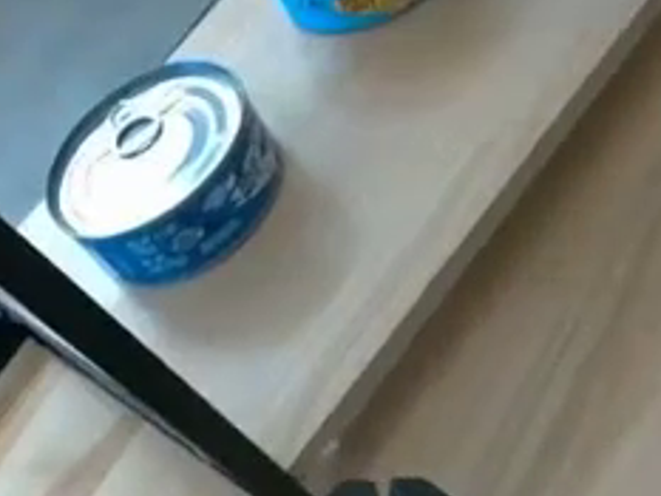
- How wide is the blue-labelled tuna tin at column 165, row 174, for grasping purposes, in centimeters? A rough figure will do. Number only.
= 8
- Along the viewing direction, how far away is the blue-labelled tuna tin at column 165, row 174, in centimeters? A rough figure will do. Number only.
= 33
